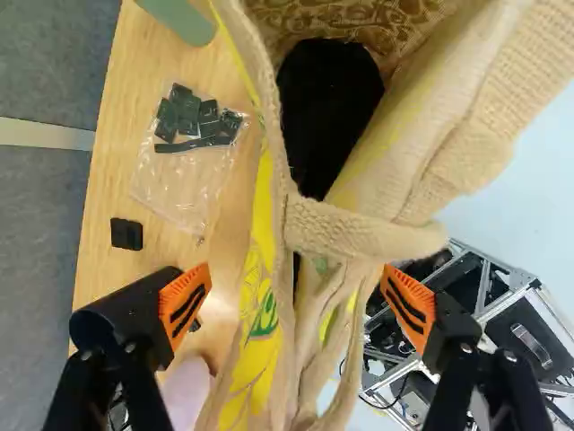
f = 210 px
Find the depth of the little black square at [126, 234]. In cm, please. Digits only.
42.4
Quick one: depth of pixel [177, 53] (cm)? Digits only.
35.3
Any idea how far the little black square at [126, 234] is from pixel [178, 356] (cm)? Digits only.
29.2
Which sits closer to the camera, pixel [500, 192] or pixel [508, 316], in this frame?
pixel [508, 316]
